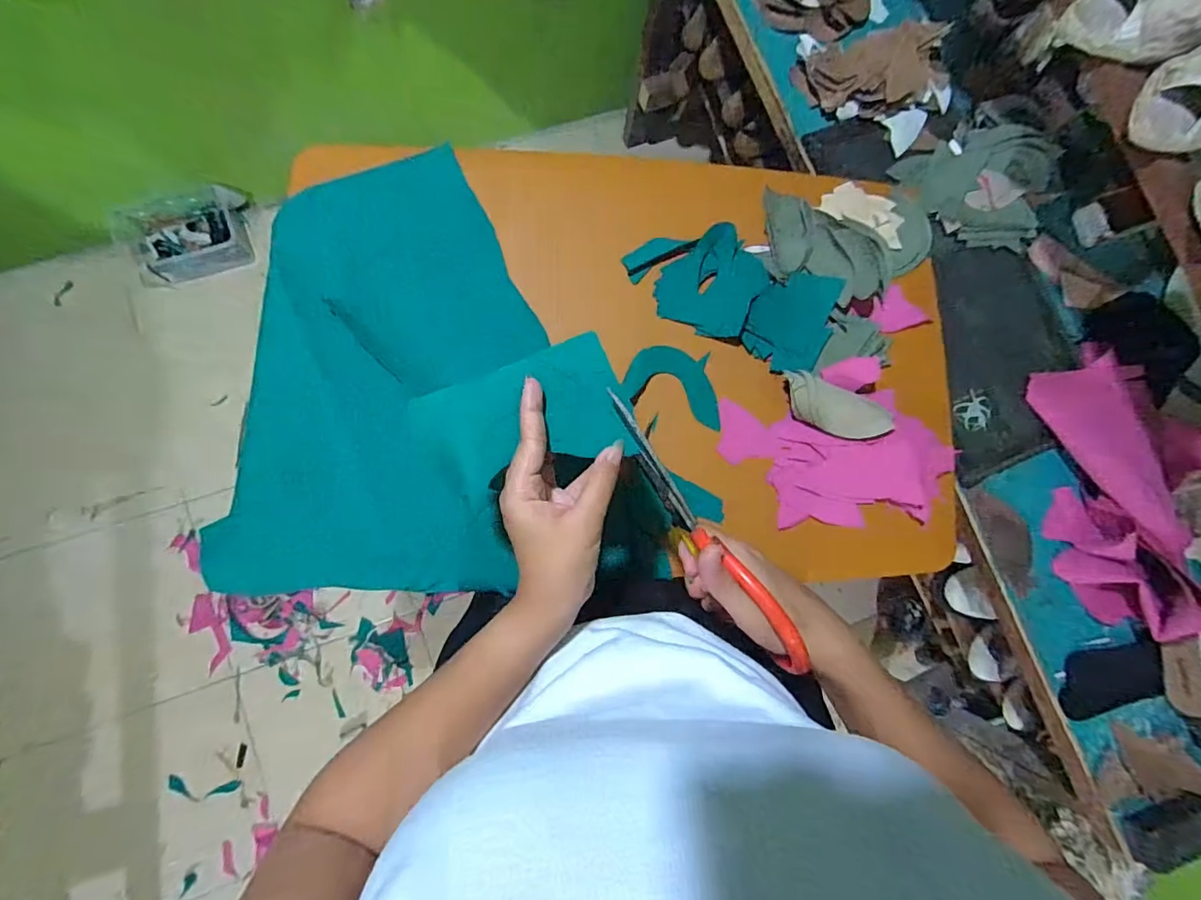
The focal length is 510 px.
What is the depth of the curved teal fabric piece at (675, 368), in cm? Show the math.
Opposite edges: (617, 388), (719, 420)
Physical size: about 11.7 cm
Size in pixels = sqrt((719 - 617)^2 + (420 - 388)^2) = 107 px
Depth = focal length * physical size / size in pixels = 510 * 11.7 / 107 = 55.8 cm
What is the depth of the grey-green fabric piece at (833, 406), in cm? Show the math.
Opposite edges: (785, 381), (893, 430)
Physical size: about 12.6 cm
Size in pixels = sqrt((893 - 785)^2 + (430 - 381)^2) = 119 px
Depth = focal length * physical size / size in pixels = 510 * 12.6 / 119 = 54.0 cm
